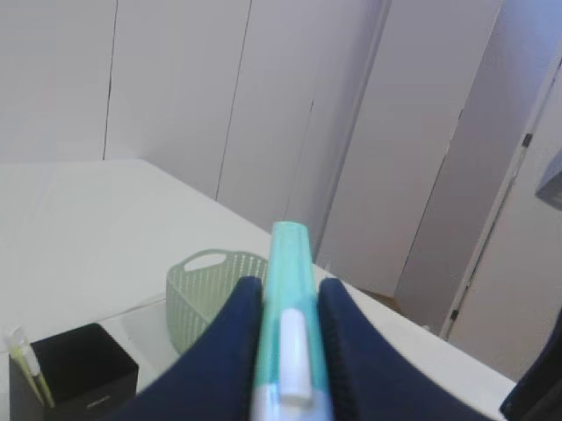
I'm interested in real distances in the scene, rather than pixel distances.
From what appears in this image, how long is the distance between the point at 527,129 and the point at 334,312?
1670 mm

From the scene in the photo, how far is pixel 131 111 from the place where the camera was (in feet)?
3.448

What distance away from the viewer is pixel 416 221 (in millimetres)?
2071

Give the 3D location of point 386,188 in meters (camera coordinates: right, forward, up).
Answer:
(0.505, 2.070, 0.039)

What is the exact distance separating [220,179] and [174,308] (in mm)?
898

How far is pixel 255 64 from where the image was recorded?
4.237 feet

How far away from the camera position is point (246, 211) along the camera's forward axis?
1.568m

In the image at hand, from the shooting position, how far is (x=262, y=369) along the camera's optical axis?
0.083 metres

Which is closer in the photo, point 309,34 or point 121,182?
point 121,182

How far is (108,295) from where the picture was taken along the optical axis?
1.994 ft

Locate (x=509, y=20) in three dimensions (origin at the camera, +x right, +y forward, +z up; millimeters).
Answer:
(877, 1674, 676)

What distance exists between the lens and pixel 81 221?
2.590 feet

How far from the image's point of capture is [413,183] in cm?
202.7

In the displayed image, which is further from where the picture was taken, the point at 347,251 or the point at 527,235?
the point at 347,251

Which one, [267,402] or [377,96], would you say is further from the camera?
[377,96]

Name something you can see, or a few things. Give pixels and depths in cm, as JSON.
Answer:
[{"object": "knife", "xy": [291, 255], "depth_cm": 12.7}, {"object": "pen holder", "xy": [75, 372], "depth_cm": 34.3}]

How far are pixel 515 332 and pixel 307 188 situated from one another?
97.9 centimetres

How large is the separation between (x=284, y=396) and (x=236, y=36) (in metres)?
1.218
